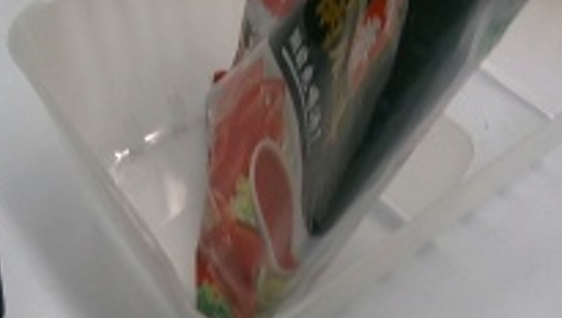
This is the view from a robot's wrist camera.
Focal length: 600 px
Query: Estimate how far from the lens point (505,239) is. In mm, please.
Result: The camera is 273 mm from point (505,239).
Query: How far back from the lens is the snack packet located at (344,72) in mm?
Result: The snack packet located at (344,72) sits about 141 mm away.
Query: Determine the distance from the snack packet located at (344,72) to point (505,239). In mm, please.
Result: Looks like 167 mm.
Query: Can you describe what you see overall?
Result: A shiny plastic package printed in red, black and green is tilted inside a translucent, whitish plastic container. The container rests on a pale surface, and the picture is rather blurry.
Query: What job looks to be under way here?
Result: It looks like a packaged item is being put into or taken out of a plastic container.
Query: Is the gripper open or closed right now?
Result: I can't tell, because the gripper's fingers aren't clearly visible in this view.
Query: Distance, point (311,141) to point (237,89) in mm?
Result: Around 67 mm, point to point.
